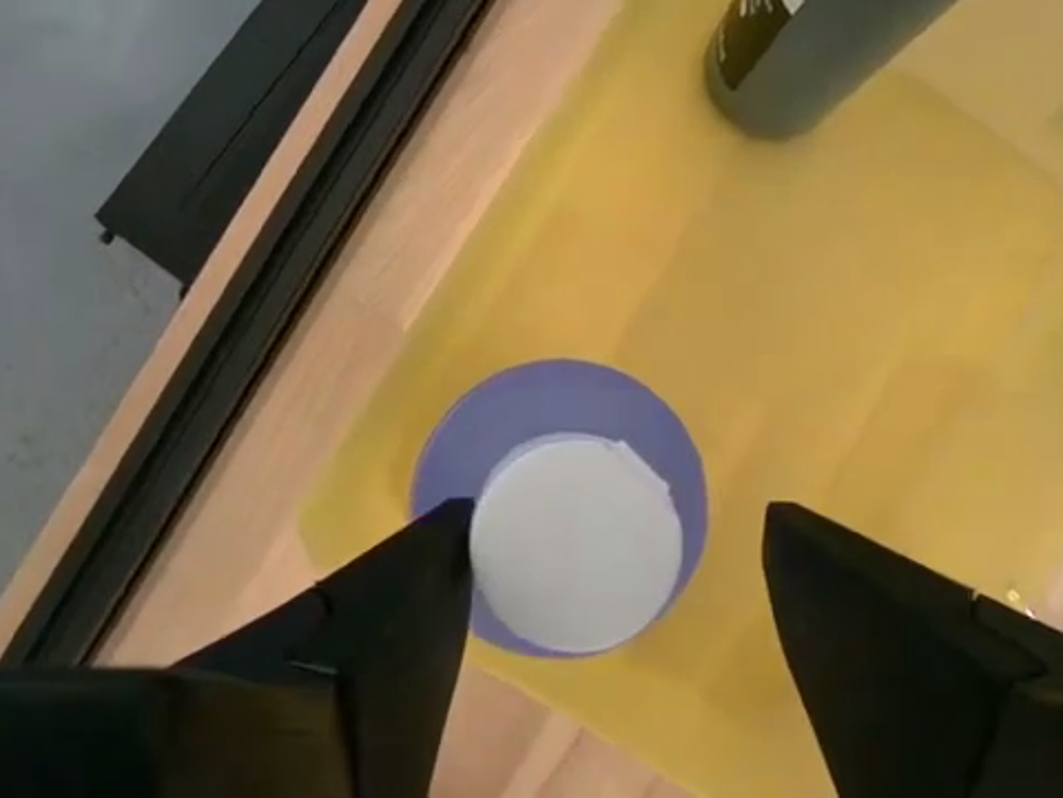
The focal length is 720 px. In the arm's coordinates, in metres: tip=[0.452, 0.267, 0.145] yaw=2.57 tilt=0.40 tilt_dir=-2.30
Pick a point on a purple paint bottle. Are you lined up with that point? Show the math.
Purple paint bottle: pixel (556, 510)
Spot straight below the gripper: (617, 531)
Offset right in the image ~ -0.010 m
Offset up in the image ~ 0.004 m
Image right, in the arm's axes = (cos(yaw), sin(yaw)) = (cos(2.57), sin(2.57)) = (-0.841, 0.541)
Image up, in the arm's axes = (-sin(yaw), cos(yaw)) = (-0.541, -0.841)
Move = offset right * image right + offset up * image up = -0.010 * (-0.841, 0.541) + 0.004 * (-0.541, -0.841) = (0.006, -0.009) m
New position = tip + move = (0.452, 0.267) + (0.006, -0.009) = (0.458, 0.258) m
Distance to move = sqrt(0.006**2 + (-0.009)**2) = 0.011 m
Lined up (within 0.02 m)? 0.011 < 0.02, so yes
